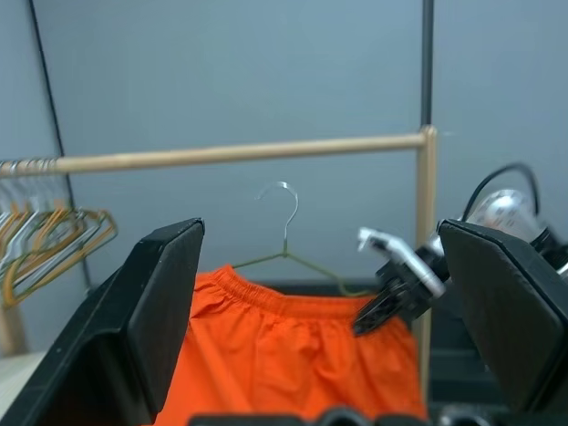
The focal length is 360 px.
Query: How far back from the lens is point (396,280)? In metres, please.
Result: Depth: 0.367 m.
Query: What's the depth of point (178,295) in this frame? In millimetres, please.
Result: Somewhere near 80 mm.
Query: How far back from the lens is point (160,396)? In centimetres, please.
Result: I'd say 7.3 cm.
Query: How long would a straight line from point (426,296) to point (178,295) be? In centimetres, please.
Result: My estimate is 32.0 cm.
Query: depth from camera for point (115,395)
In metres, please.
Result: Around 0.064 m.
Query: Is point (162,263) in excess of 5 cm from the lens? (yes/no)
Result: yes
